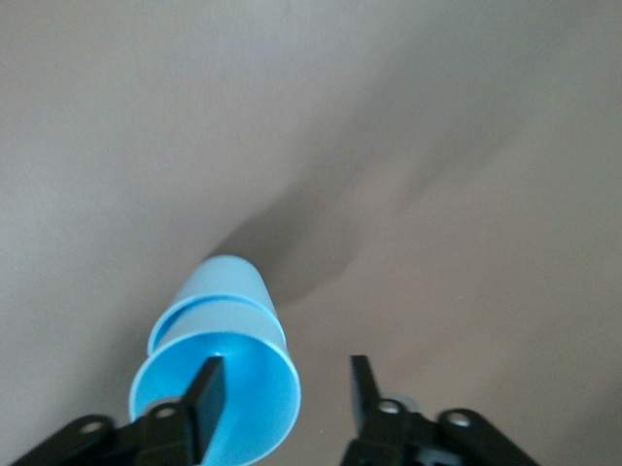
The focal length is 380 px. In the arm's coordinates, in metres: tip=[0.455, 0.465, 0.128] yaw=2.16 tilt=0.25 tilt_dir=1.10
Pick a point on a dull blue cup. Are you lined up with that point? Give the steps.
Dull blue cup: pixel (221, 315)
Spot straight below the gripper: (287, 358)
Offset right in the image ≈ -0.030 m
Offset up in the image ≈ 0.015 m
Image right, in the arm's axes = (cos(yaw), sin(yaw)) = (cos(2.16), sin(2.16)) = (-0.556, 0.831)
Image up, in the arm's axes = (-sin(yaw), cos(yaw)) = (-0.831, -0.556)
Move = offset right × image right + offset up × image up = -0.030 × (-0.556, 0.831) + 0.015 × (-0.831, -0.556) = (0.004, -0.033) m
Goal = tip + move = (0.455, 0.465) + (0.004, -0.033) = (0.459, 0.432) m
Distance to move = √(0.004² + (-0.033)²) = 0.033 m
Lined up (within 0.02 m)? 0.033 ≥ 0.02, so no
